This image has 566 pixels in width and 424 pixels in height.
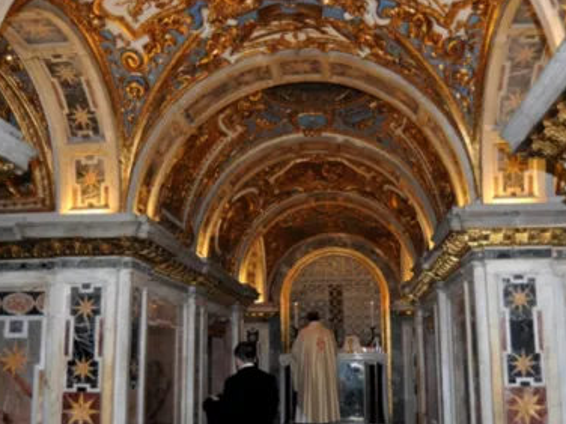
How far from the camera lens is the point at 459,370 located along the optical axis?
953 cm

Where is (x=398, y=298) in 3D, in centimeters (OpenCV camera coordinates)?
(315, 237, 1984)

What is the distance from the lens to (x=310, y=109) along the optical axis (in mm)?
10999

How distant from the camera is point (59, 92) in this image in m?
8.18

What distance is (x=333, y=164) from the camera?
552 inches

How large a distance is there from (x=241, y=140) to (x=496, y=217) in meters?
4.71

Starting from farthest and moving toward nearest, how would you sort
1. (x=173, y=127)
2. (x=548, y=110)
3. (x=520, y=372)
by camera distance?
(x=173, y=127) > (x=520, y=372) > (x=548, y=110)

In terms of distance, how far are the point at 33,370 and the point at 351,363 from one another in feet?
40.3

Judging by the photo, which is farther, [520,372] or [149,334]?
[149,334]

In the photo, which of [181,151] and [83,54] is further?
[181,151]

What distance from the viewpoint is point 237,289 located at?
48.2 ft

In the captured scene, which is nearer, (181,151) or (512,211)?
(512,211)

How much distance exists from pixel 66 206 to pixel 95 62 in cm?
179

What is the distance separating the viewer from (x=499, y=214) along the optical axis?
7845mm

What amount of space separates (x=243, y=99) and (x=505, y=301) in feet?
14.9

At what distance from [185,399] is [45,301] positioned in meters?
3.36

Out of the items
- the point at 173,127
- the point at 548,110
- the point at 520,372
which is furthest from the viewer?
the point at 173,127

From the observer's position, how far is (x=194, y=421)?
11608 millimetres

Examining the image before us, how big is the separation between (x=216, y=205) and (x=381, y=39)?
16.2 feet

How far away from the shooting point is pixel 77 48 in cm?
765

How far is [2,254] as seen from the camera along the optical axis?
866 centimetres

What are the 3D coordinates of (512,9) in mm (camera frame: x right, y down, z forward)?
(2091, -1839, 6677)

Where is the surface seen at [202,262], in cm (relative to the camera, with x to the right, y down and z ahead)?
(-128, 81, 1176)
